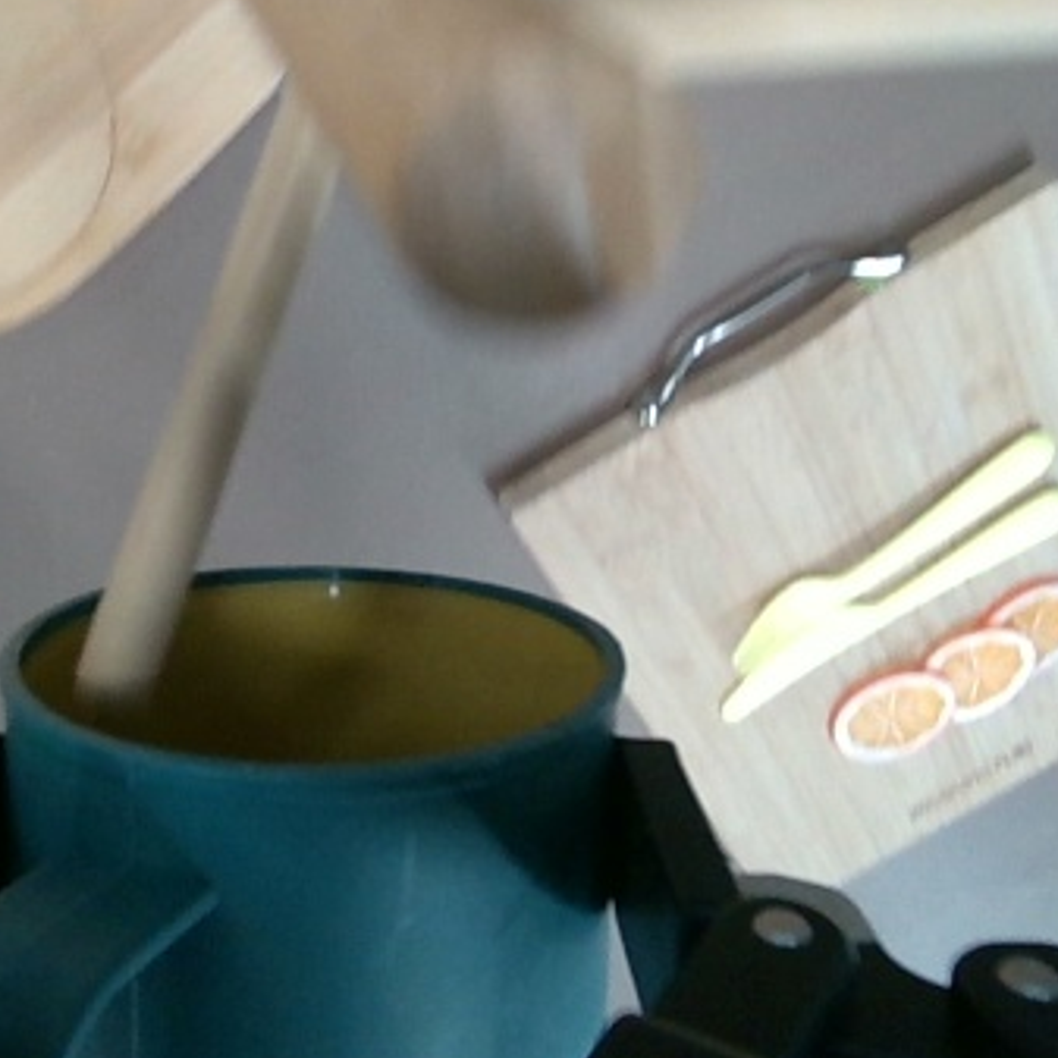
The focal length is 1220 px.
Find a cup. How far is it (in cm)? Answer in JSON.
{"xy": [306, 883], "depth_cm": 11.8}
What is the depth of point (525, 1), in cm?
9.4
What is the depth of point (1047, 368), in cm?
48.4
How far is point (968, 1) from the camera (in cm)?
11.8
